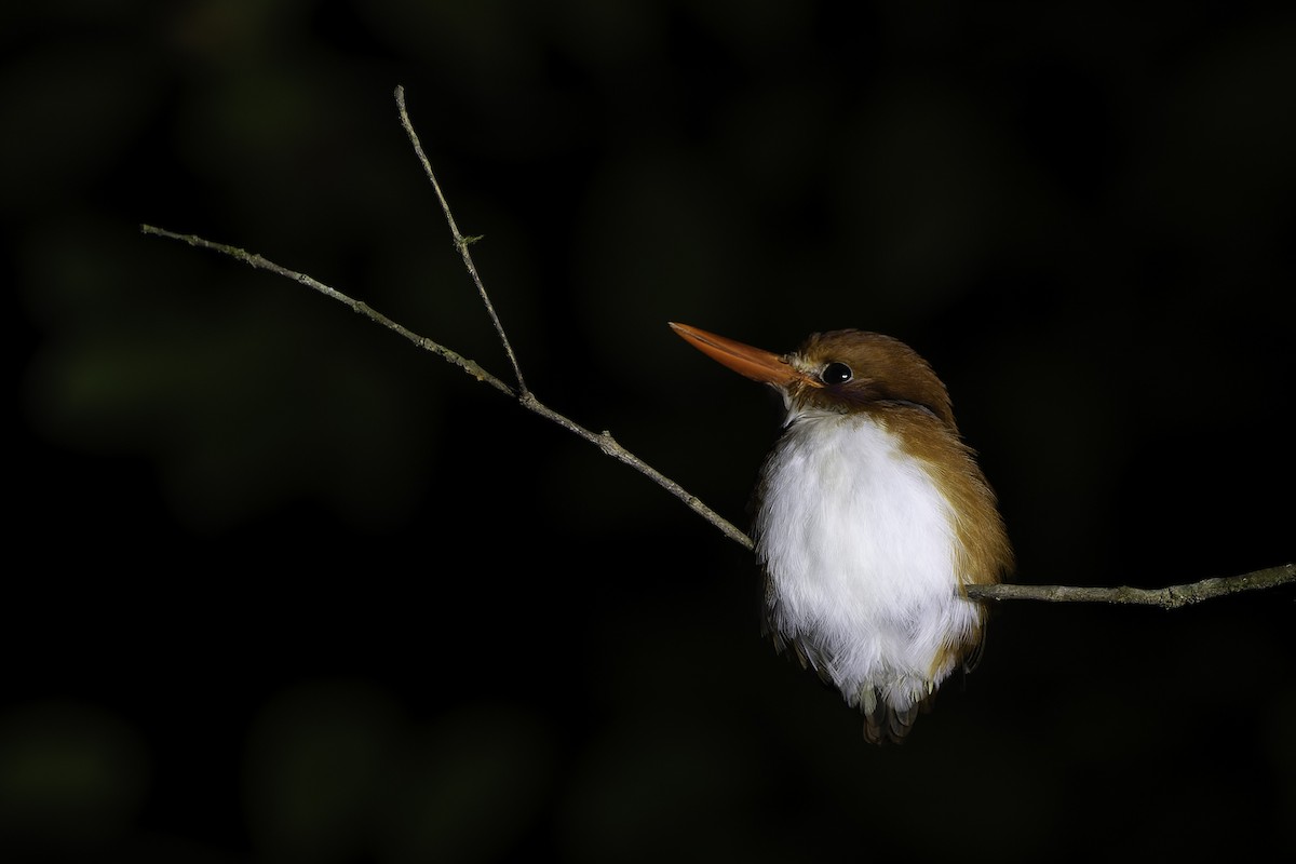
The thin branch @ [482, 376] and the spot at [902, 655]: which one is nearer to the camera?
The thin branch @ [482, 376].
how far away is the spot at [881, 578] from the camera in this shot
Roughly is fine.
17 inches.
How far is the spot at [806, 491] from me, looking through this camera? Roughly is fine.
17 inches.
what depth is the spot at [949, 561] at
Roughly is fine.
17 inches.
